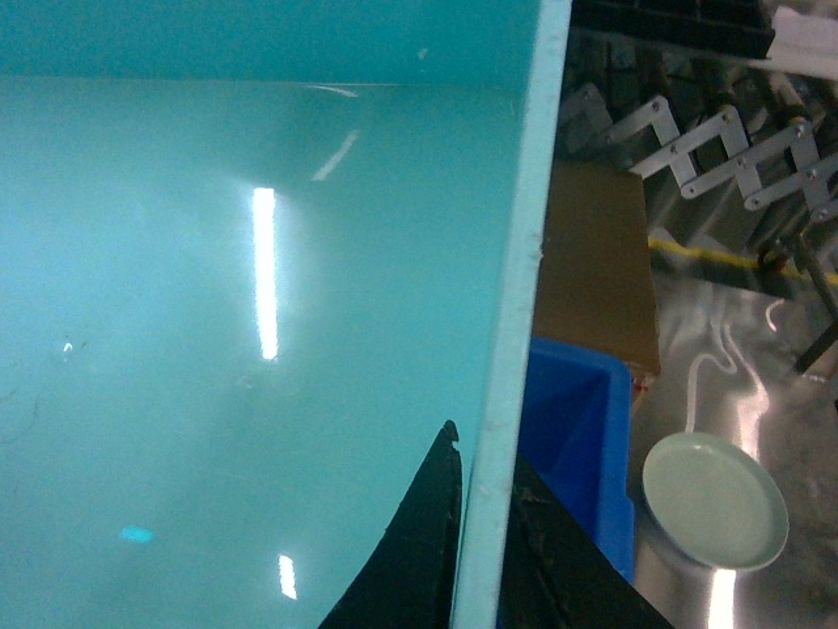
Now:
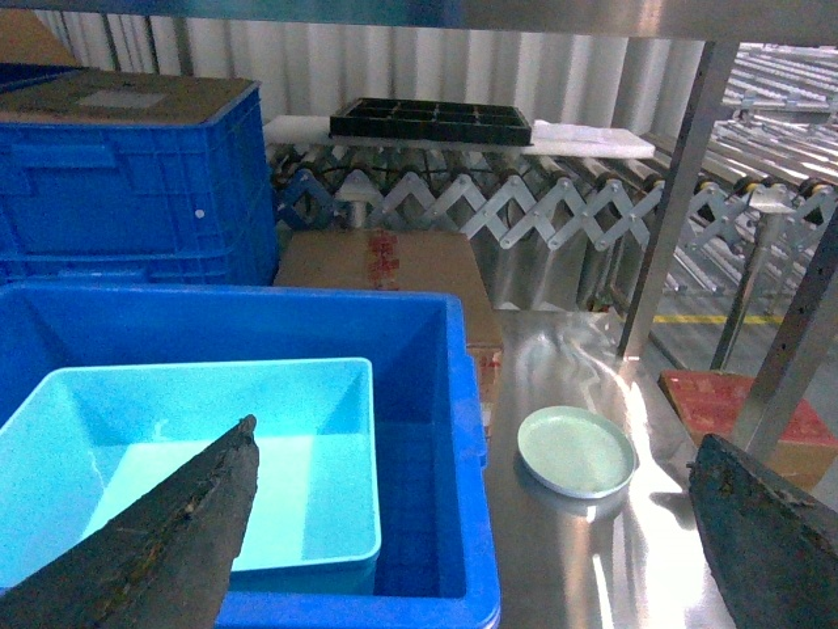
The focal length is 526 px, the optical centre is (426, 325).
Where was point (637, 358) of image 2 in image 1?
[821, 379]
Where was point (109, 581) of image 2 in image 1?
on the gripper
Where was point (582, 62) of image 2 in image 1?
out of view
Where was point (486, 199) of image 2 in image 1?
[680, 133]
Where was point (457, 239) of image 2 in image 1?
[630, 186]
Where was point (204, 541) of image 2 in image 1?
on the gripper
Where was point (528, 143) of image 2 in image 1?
[764, 56]
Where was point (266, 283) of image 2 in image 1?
hidden
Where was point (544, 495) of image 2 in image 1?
[659, 547]
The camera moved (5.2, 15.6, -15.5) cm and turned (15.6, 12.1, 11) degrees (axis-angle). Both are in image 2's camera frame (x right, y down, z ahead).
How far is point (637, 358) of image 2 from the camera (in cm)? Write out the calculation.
In image 1: (821, 379)
Lens distortion: small
Without the rotation = (821, 379) rotated by (-15.6, -12.1, -11) degrees = (698, 452)
Disparity in y = 452 - 358 = 94 px
Pixels from centre = 452 - 325 = 127 px
Depth = (focal length * move down - pixels from centre * move ahead) / disparity = (526 * 15.6 - 127 * (-15.5)) / 94 = (8205.6 - (-1968.5)) / 94 = 10174.1 / 94 = 108.2 cm
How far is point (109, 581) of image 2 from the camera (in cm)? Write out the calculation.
In image 1: it moves with the camera, so can't triangulate
Depth ~ 6.3 cm
